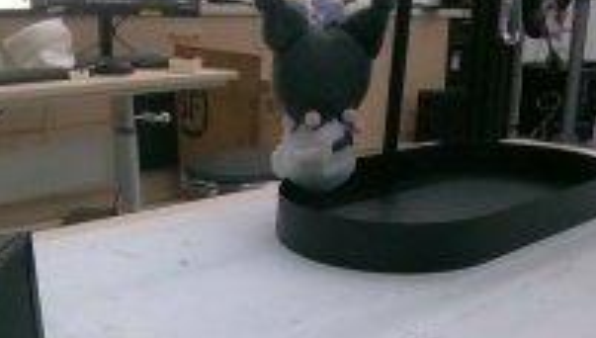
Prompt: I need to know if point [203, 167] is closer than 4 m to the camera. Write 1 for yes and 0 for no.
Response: 1

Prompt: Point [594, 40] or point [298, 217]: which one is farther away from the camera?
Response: Point [594, 40]

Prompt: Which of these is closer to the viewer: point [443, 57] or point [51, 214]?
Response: Point [51, 214]

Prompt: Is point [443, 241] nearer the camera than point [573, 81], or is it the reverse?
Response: Point [443, 241]

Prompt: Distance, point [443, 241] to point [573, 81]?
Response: 3.55 m

